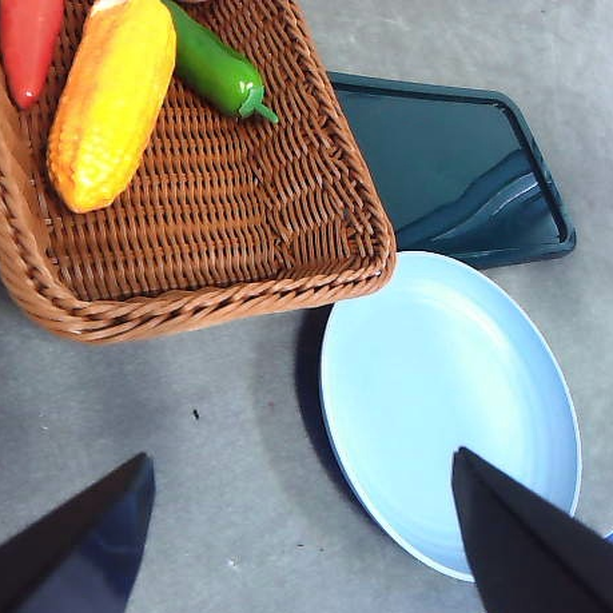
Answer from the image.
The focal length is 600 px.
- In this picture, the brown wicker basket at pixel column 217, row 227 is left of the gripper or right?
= left
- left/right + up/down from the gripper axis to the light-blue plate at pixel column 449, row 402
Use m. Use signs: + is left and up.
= -0.093, -0.118
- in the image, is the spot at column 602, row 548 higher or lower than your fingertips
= lower
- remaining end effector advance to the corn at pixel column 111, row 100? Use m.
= 0.196
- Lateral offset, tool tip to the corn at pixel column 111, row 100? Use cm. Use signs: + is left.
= +9.1
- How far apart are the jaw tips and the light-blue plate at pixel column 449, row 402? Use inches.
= 11.4
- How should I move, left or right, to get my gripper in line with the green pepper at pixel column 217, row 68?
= left
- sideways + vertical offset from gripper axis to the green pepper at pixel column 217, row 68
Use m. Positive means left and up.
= +0.052, +0.085
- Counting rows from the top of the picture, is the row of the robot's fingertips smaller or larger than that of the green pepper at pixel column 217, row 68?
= larger
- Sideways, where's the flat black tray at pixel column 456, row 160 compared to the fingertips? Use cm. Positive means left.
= -12.3
